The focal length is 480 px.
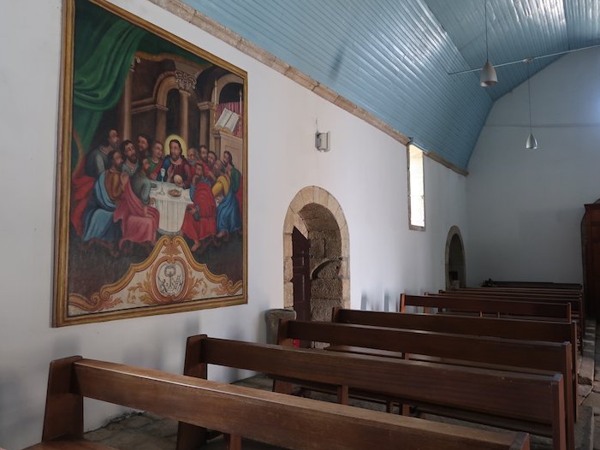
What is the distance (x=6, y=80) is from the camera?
257cm

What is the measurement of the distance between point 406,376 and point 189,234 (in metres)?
2.06

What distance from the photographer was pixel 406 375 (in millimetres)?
2200

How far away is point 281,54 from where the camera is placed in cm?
470

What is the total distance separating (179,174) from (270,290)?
155 cm

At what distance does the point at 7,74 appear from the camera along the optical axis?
8.46 feet

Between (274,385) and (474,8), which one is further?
(474,8)

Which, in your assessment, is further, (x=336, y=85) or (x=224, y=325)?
(x=336, y=85)

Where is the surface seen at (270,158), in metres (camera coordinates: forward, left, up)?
(4.61, 0.28, 0.64)

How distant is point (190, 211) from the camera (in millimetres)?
3645

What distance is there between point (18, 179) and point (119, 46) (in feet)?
3.71

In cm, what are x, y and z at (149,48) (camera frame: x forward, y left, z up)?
(337, 107, 125)

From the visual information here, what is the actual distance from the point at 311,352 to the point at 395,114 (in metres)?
5.55

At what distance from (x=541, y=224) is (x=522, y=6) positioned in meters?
5.19

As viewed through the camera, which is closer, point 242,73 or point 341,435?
point 341,435

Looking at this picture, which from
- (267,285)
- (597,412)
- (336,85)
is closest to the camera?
(597,412)

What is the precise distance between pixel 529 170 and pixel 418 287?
4960 millimetres

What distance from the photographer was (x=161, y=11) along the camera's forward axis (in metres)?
3.48

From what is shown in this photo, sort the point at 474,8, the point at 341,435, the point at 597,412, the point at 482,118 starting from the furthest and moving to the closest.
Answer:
the point at 482,118 → the point at 474,8 → the point at 597,412 → the point at 341,435

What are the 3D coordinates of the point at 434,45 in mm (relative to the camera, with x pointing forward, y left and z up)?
(7055, -1991, 2658)

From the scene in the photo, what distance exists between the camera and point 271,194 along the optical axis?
4581mm

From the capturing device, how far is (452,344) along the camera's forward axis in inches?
116

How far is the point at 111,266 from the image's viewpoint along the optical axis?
3.05m
